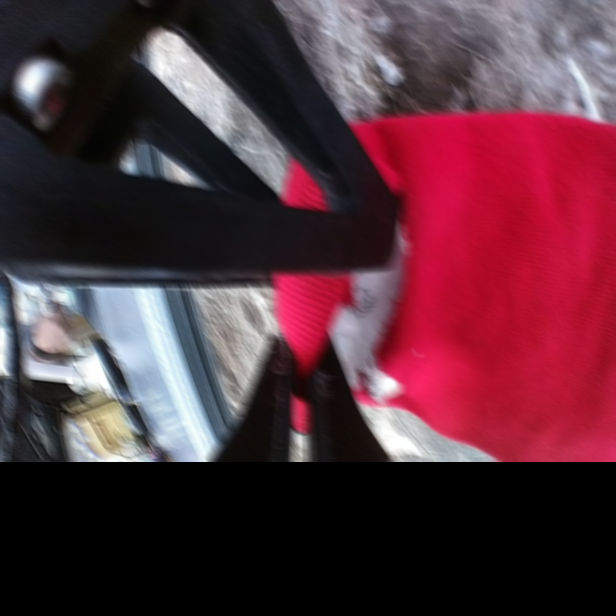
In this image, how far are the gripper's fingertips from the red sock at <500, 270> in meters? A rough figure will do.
0.05

